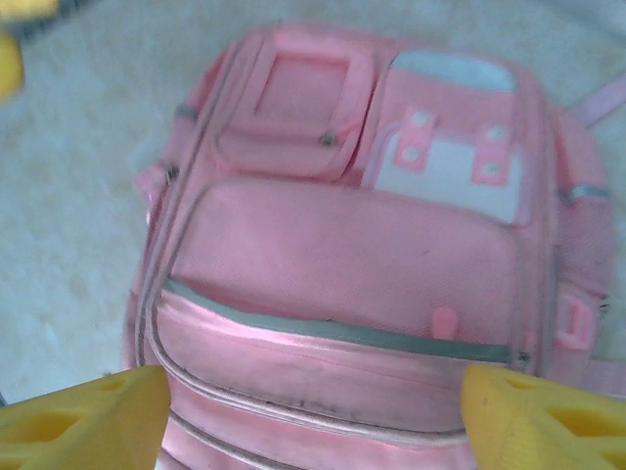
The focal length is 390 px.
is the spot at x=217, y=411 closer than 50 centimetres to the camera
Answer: Yes
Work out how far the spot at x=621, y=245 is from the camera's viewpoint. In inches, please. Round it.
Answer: Roughly 14 inches
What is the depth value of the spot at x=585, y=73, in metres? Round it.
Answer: Roughly 0.42 metres
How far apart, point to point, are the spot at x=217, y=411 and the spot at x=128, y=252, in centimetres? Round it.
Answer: Roughly 22 centimetres
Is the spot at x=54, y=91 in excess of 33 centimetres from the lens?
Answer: Yes
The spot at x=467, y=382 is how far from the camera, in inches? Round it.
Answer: Roughly 4 inches
